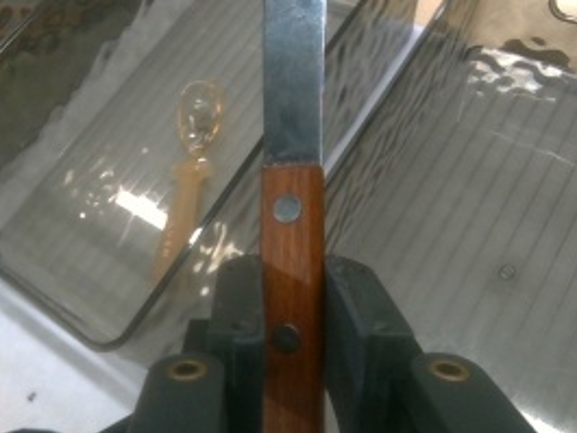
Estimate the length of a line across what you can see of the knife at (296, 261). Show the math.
Actual size ≈ 1.1 cm
Endpoints: (262, 261), (323, 261)
Size in the image = 323 - 262 = 61 px
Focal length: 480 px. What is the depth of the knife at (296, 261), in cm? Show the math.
Distance from the camera = focal length · actual size / size in the image = 480 · 1.1 / 61 = 8.7 cm
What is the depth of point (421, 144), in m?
0.26
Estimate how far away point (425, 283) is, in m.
0.23
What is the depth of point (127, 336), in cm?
16.5
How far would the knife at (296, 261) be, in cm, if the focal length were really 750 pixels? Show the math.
Distance from the camera = focal length · actual size / size in the image = 750 · 1.1 / 61 = 13.5 cm
